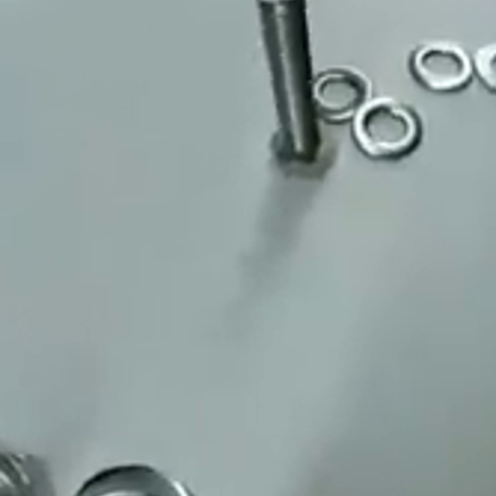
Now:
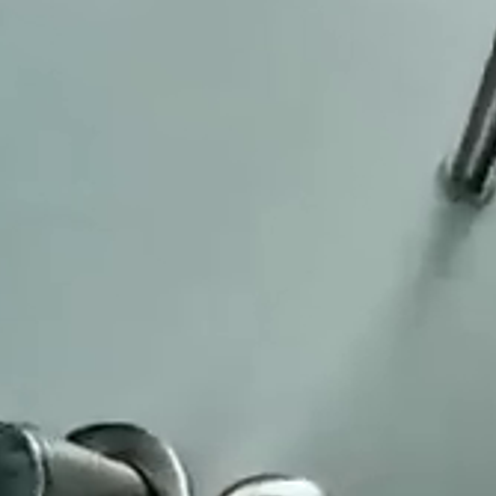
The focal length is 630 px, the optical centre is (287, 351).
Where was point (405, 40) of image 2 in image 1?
[247, 21]
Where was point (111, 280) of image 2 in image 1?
out of view
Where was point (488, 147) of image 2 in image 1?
[305, 115]
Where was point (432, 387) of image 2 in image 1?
[273, 363]
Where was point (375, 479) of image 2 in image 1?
[222, 459]
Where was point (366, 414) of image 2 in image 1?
[210, 396]
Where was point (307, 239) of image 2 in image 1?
[148, 234]
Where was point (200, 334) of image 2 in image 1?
[57, 337]
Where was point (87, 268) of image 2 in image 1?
out of view
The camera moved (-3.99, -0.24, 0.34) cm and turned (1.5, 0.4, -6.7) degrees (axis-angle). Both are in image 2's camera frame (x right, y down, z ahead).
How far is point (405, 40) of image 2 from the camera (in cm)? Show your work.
In image 1: (247, 21)
Lens distortion: too large to triangulate
Depth by eye ≈ 18.2 cm
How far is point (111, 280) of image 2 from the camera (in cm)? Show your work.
In image 1: out of view, so can't triangulate
Depth by eye ≈ 16.1 cm
